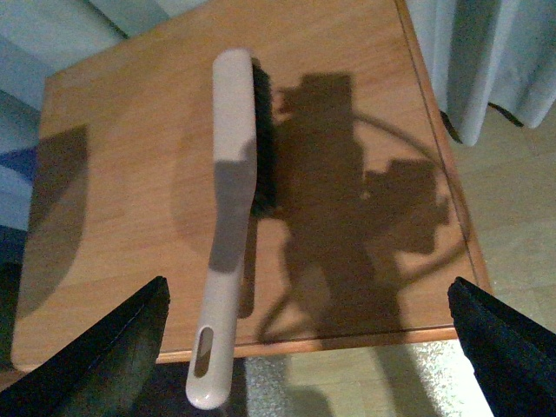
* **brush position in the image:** column 233, row 199
